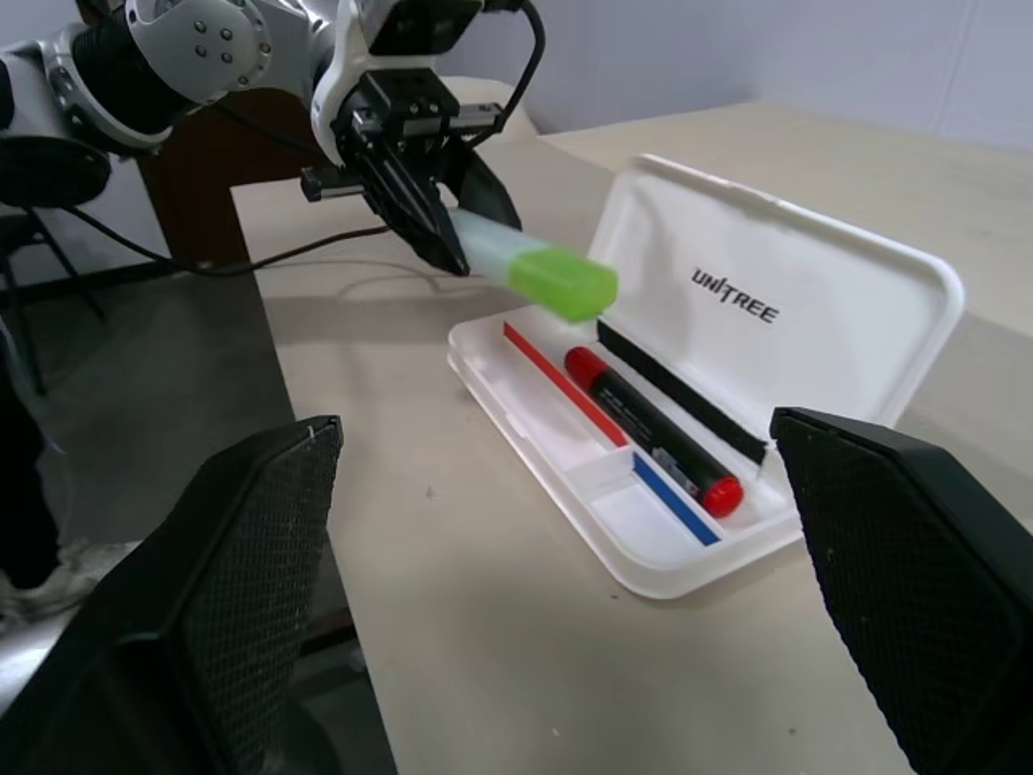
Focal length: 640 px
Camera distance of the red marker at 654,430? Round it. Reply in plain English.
The red marker at 654,430 has a depth from the camera of 28 centimetres.
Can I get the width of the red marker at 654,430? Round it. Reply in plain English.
The red marker at 654,430 has a width of 2 centimetres.
